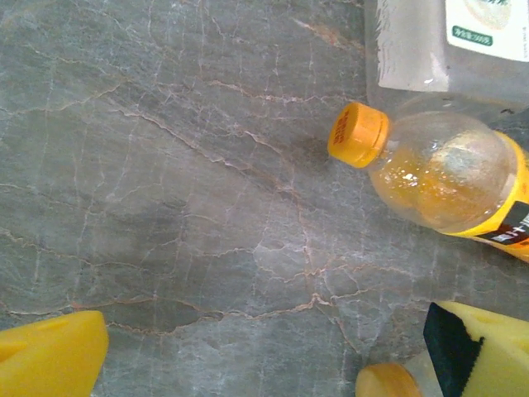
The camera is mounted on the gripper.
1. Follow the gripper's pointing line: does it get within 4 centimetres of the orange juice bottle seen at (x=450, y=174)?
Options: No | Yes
No
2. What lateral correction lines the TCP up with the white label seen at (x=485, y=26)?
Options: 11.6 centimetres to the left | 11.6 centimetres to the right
11.6 centimetres to the right
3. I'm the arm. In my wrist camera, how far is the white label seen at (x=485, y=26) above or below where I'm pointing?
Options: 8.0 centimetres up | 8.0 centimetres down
8.0 centimetres up
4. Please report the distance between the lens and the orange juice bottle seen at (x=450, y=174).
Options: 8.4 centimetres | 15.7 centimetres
15.7 centimetres
